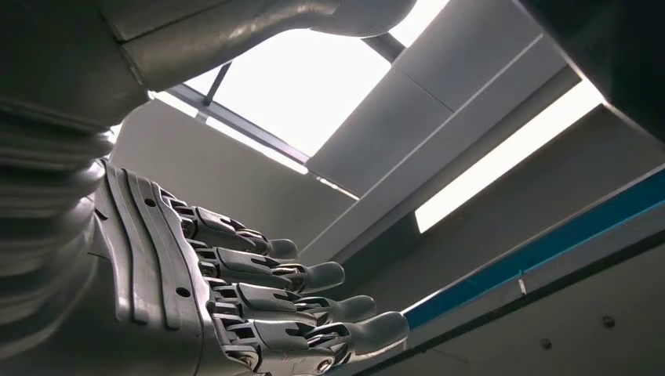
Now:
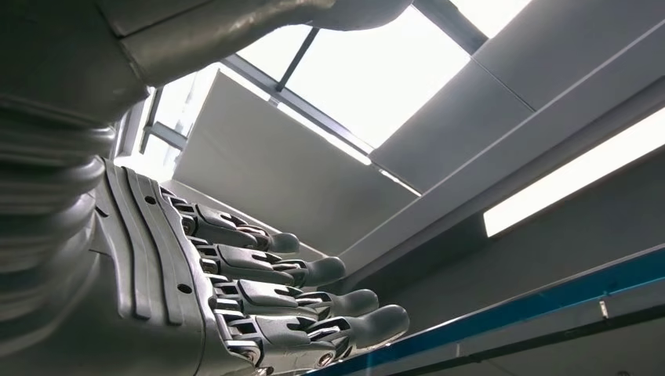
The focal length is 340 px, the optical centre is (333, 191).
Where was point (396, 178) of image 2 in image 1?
[334, 184]
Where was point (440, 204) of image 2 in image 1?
[377, 206]
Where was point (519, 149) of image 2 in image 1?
[443, 148]
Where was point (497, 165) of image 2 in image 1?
[425, 165]
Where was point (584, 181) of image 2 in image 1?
[496, 173]
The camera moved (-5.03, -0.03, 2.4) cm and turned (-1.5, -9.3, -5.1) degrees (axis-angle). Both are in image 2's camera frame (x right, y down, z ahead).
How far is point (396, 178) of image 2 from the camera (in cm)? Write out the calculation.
In image 1: (334, 184)
Lens distortion: small
Without the rotation = (334, 184) rotated by (1.5, 9.3, 5.1) degrees = (391, 178)
Disparity in x = 391 − 396 = -5 px, too small to triangulate
Estimated depth ≈ 319.1 cm
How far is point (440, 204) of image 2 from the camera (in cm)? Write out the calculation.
In image 1: (377, 206)
Lens distortion: small
Without the rotation = (377, 206) rotated by (1.5, 9.3, 5.1) degrees = (434, 204)
Disparity in x = 434 − 440 = -6 px, too small to triangulate
Estimated depth ≈ 299.8 cm
